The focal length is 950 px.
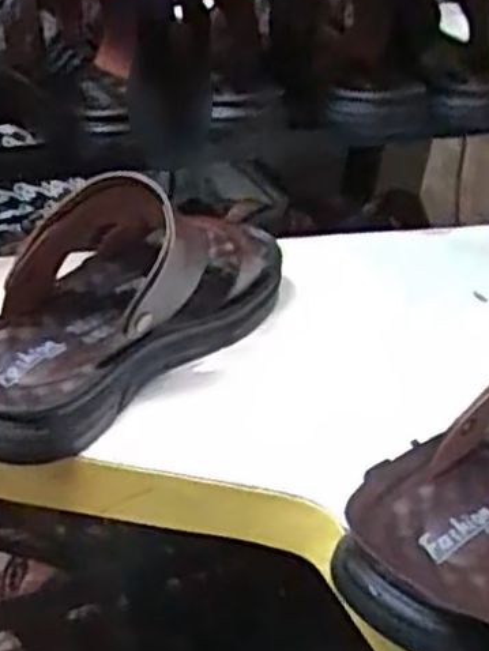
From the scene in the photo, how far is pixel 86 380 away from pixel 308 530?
0.138 m

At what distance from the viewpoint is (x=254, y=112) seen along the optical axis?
2.230ft

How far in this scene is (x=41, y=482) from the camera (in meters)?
0.478

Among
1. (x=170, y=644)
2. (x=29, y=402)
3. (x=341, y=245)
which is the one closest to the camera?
(x=29, y=402)

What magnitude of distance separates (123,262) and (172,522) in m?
0.199

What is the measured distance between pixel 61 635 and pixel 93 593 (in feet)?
0.641

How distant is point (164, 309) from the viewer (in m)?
0.522

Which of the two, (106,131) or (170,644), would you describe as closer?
(106,131)

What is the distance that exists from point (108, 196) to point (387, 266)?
32.4 centimetres

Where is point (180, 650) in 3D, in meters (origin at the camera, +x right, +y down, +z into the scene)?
(-0.078, 0.396, 1.131)

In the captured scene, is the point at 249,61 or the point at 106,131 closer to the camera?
the point at 106,131

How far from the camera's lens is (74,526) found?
2.972 ft

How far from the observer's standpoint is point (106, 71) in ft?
2.341

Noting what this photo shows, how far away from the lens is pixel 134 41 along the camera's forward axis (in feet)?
2.393

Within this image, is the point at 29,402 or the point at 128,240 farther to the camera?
the point at 128,240

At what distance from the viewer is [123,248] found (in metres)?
0.620

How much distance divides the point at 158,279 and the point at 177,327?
0.059 metres

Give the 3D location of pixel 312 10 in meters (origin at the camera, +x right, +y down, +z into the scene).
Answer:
(0.059, -0.281, 0.876)

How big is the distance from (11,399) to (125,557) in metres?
0.512

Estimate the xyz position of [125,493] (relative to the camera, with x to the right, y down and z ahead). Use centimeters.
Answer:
(-6.2, 8.8, 48.7)

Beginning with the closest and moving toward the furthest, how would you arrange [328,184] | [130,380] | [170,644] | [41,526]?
1. [130,380]
2. [41,526]
3. [328,184]
4. [170,644]

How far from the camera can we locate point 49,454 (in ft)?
1.546

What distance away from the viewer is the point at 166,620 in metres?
1.129
